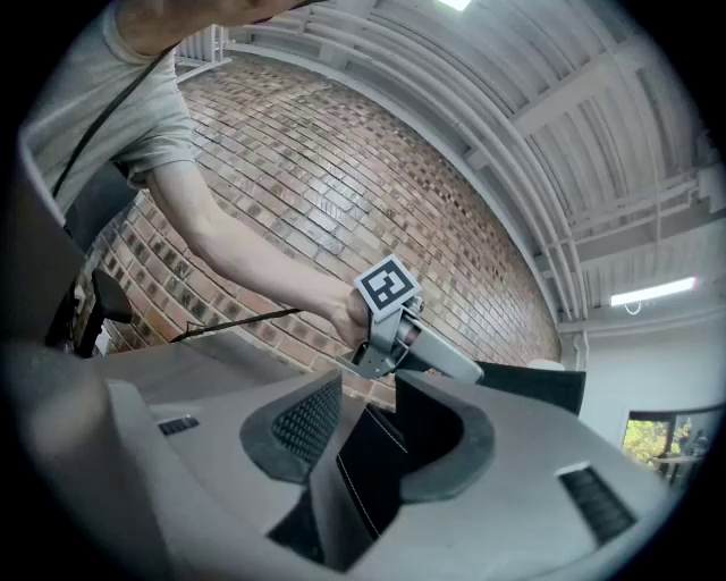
Query: What depth would a depth sensor at the camera report for the point at 470,167? Roughly is fine.
Result: About 122 cm.
Query: Which is more close to camera, the point at 337,313 or the point at 388,342?
Result: The point at 388,342, by the look of it.
Query: The point at 315,258 is further than the point at 329,299 by how much? Roughly is fine.
Result: 32 cm farther.
